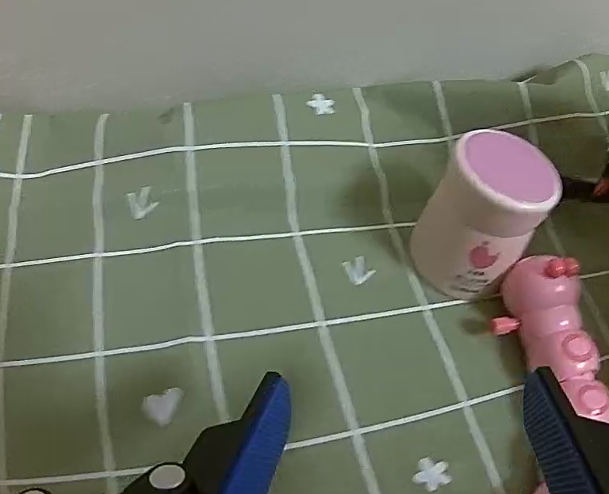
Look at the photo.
Locate the pink-lidded bottle and estimate the distance from the camera (mm).
Answer:
(484, 218), 184 mm
Where in the image do you see the pink toy, and how far from the camera (in mm)?
Answer:
(557, 344), 183 mm
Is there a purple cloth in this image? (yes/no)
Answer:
No
If I'm looking through this camera, how far away is the green checked cloth located at (91, 313)?
Answer:
Depth: 191 mm.
